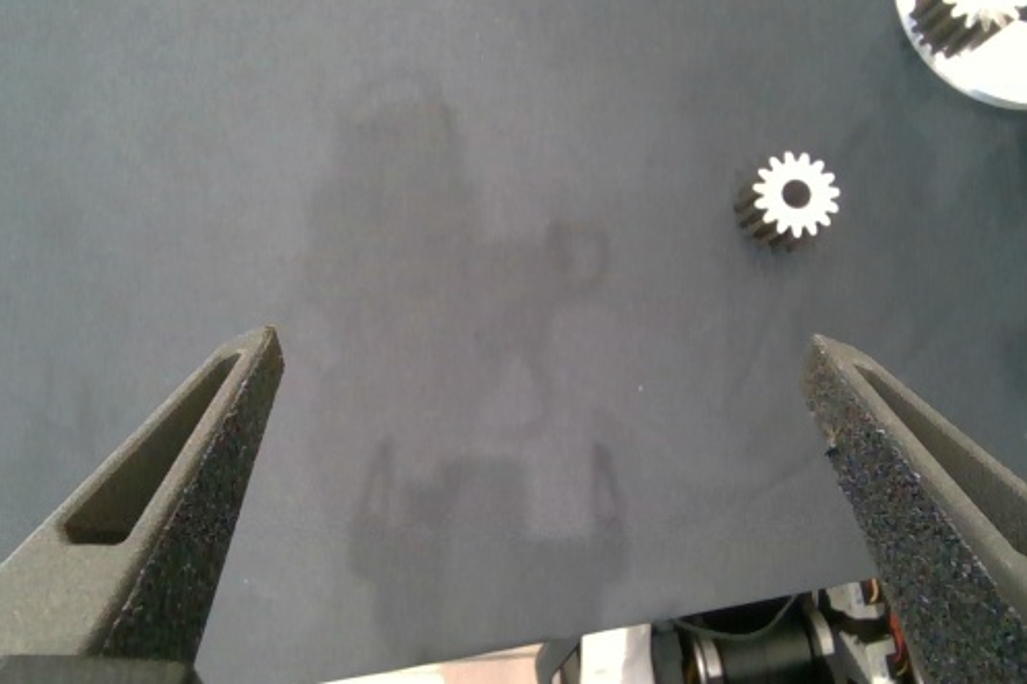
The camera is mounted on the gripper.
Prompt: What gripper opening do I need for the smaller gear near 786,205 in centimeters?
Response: Approximately 4.6 cm

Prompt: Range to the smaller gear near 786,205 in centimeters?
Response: Approximately 34.2 cm

